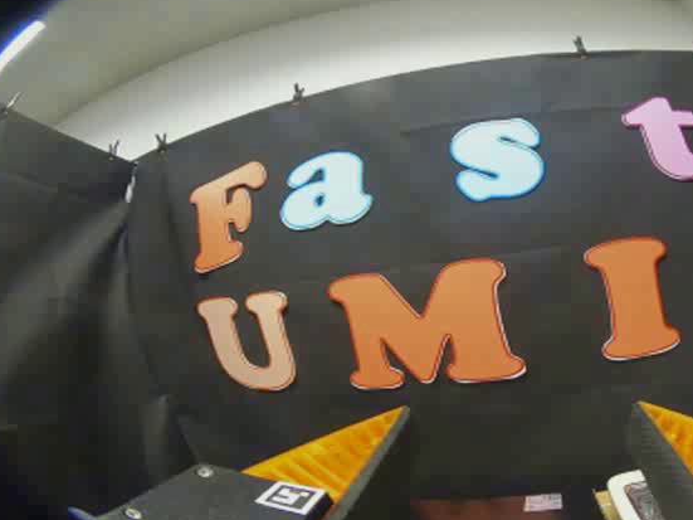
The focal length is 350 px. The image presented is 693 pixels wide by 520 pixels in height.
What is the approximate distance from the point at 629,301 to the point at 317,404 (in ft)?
2.52

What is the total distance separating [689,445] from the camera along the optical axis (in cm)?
5.3

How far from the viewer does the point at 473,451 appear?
64.3cm

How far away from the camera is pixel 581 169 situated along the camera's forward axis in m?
0.55

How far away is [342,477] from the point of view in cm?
9.4

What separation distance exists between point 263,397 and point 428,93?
88.8 cm

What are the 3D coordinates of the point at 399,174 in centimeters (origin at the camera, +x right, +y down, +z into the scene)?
(11.1, -18.4, 72.2)

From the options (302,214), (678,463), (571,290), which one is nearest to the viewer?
(678,463)

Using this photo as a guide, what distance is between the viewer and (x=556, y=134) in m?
0.58

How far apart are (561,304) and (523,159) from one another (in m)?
0.31

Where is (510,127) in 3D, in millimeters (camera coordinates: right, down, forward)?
(328, -288, 625)

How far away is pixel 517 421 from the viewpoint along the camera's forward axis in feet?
1.99

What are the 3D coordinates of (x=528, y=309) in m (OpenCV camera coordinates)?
(0.360, 0.099, 0.608)

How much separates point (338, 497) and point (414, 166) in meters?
0.70

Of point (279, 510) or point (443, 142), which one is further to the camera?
point (443, 142)

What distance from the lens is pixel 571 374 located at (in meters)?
0.56

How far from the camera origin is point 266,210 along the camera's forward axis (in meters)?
0.88

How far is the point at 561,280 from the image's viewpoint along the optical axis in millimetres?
581

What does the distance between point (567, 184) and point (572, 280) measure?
19.8 centimetres

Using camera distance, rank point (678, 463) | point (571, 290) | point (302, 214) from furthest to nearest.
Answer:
point (302, 214)
point (571, 290)
point (678, 463)

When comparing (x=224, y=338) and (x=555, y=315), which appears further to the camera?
(x=224, y=338)

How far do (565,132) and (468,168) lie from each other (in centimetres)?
22.8

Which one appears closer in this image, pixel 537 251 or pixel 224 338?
pixel 537 251
